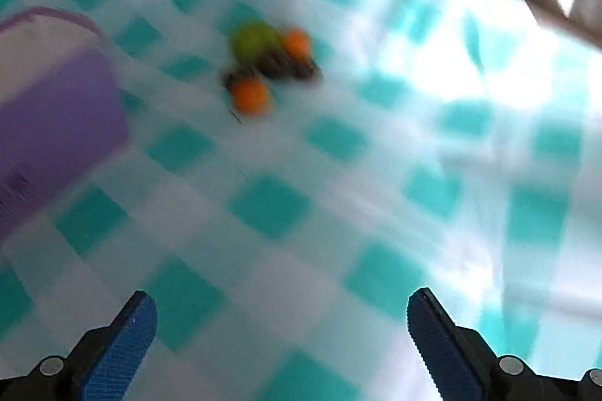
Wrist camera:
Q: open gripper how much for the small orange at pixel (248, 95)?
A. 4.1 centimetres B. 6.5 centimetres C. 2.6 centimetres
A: A
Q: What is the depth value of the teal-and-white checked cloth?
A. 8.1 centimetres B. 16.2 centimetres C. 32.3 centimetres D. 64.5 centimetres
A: C
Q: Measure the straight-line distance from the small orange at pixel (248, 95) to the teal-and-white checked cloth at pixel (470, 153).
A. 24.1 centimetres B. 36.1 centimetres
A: A
